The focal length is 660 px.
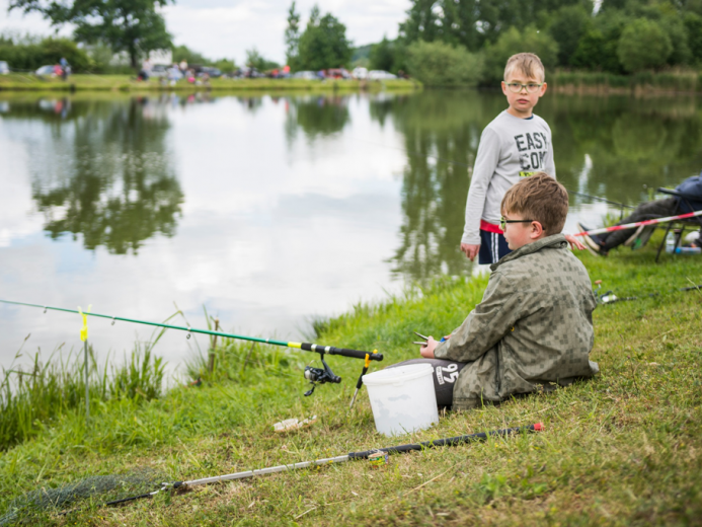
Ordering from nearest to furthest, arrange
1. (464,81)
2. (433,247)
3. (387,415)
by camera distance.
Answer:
(387,415)
(433,247)
(464,81)

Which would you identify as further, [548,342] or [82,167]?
[82,167]

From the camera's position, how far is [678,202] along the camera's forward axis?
6285 mm

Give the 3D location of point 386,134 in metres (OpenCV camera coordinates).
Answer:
(1.14, -4.14, 21.05)

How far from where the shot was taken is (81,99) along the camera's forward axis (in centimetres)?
3590

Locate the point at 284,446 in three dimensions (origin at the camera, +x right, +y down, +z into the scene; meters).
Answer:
(-0.31, 0.86, 3.08)

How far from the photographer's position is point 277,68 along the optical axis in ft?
248

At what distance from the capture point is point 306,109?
32.2 metres

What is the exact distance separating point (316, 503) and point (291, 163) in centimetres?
1356

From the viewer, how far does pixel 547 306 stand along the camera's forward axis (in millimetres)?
2627

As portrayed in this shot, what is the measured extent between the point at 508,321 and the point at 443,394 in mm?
557

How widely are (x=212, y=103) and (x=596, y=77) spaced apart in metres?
32.4

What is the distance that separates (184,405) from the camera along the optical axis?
4138mm

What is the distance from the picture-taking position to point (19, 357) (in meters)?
5.24

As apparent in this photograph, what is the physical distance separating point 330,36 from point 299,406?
79249 millimetres

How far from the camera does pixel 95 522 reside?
253 cm

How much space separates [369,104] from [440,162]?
2362 cm

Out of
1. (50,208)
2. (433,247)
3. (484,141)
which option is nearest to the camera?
(484,141)

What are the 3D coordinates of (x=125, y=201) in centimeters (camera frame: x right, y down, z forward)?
(-378, -104, 1098)

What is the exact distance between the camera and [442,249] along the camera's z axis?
27.7 feet

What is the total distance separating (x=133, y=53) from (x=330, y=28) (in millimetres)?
26282

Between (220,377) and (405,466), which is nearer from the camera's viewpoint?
(405,466)

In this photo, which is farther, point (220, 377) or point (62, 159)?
point (62, 159)
